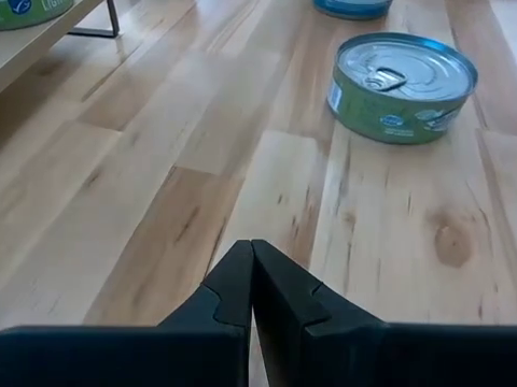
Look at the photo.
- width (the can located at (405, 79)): 3.0 inches
